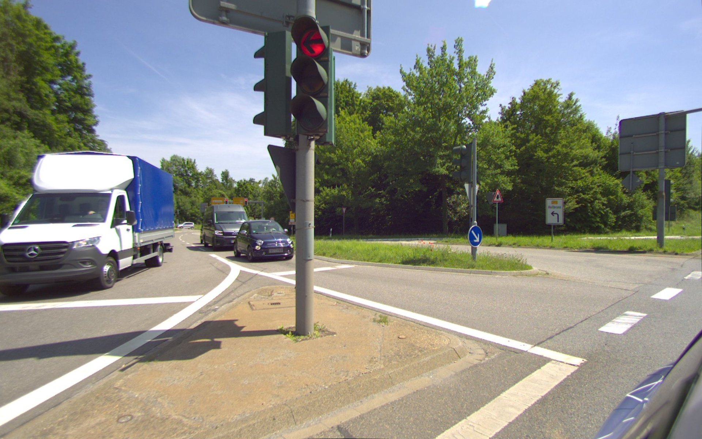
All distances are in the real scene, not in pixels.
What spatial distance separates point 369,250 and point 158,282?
286 inches

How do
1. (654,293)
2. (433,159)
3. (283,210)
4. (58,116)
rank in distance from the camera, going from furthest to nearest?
1. (283,210)
2. (58,116)
3. (433,159)
4. (654,293)

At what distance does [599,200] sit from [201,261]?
34.6 m

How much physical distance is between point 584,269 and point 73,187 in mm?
13178

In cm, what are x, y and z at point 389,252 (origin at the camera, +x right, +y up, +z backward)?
(143, -117, -1193)

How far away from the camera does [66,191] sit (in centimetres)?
838

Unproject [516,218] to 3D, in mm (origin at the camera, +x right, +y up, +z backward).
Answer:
(16747, -289, -35642)

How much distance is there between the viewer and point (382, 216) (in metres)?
42.6

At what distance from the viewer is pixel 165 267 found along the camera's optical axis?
11.6 meters

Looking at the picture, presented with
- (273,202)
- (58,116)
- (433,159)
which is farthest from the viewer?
(273,202)

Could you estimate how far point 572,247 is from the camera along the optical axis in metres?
16.8

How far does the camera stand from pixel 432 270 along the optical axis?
9.91m

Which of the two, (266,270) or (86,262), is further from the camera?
(266,270)

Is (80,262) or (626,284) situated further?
(626,284)

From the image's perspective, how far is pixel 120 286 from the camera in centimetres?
816

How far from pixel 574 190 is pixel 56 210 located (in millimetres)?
37512

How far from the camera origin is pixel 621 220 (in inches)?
1352

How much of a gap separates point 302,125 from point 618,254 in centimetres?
1444

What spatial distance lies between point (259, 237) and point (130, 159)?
4758mm

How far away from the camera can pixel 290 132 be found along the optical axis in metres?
4.26

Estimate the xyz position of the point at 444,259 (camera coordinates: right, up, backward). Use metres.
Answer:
(2.86, -1.24, -10.62)

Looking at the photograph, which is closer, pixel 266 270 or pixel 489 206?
pixel 266 270

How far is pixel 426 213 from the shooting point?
40.2m
